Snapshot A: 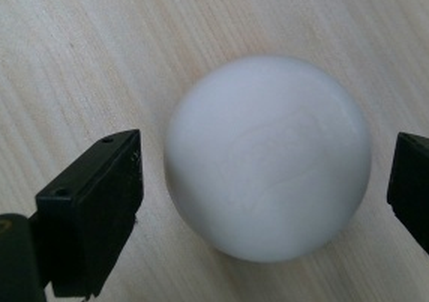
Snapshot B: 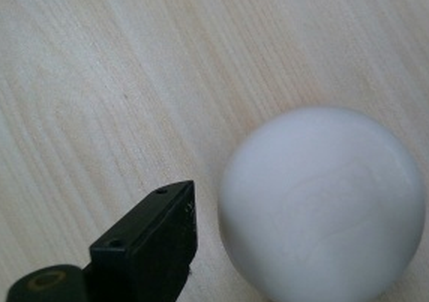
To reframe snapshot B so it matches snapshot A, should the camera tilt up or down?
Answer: down
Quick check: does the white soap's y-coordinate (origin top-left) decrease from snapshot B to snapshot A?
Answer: yes
